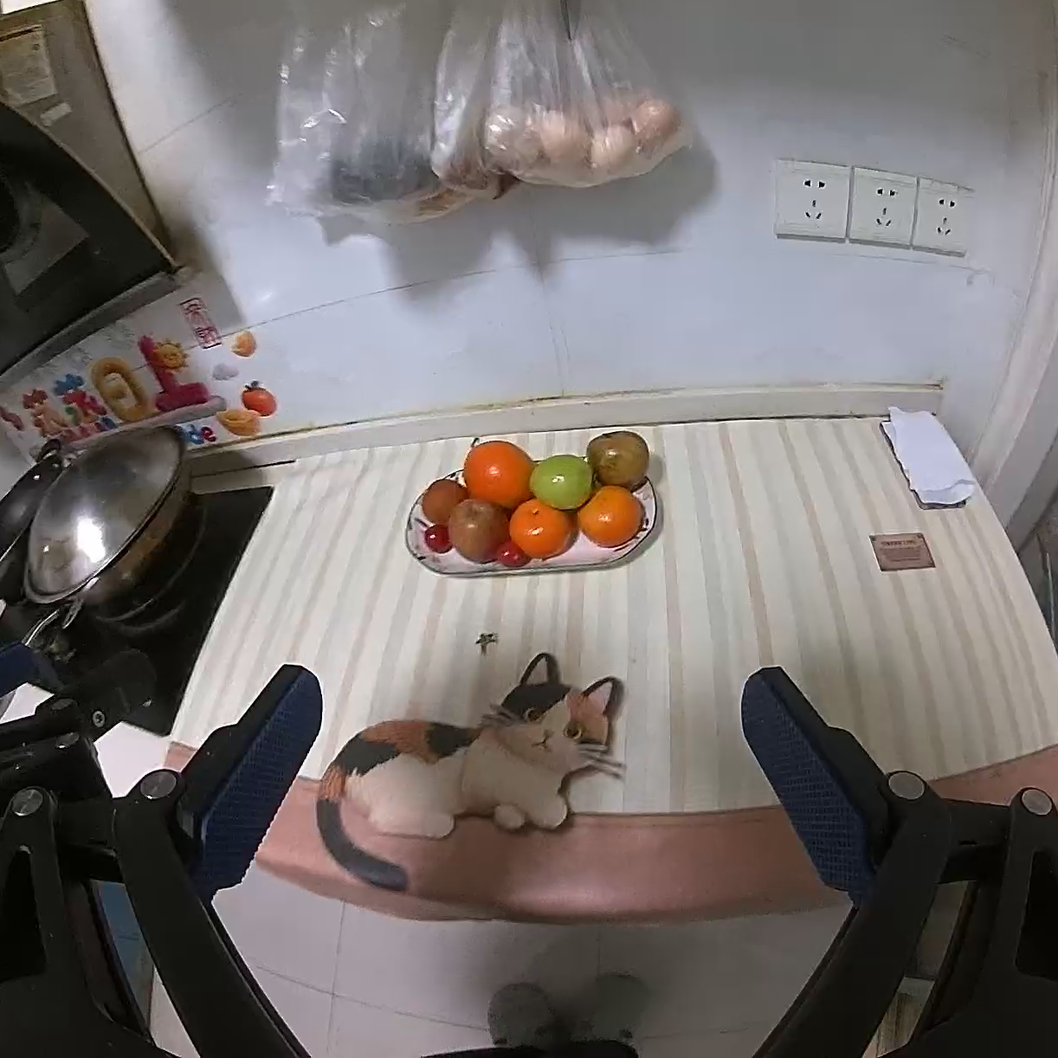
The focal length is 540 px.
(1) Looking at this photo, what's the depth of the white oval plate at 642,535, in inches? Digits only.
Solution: 20.6
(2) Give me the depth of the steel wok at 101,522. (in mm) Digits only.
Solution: 501
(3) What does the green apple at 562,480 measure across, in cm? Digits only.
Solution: 6.4
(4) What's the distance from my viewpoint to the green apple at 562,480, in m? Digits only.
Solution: 0.506
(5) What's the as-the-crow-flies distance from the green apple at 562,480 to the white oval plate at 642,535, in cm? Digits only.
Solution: 9.8
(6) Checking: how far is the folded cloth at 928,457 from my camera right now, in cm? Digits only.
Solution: 51.5
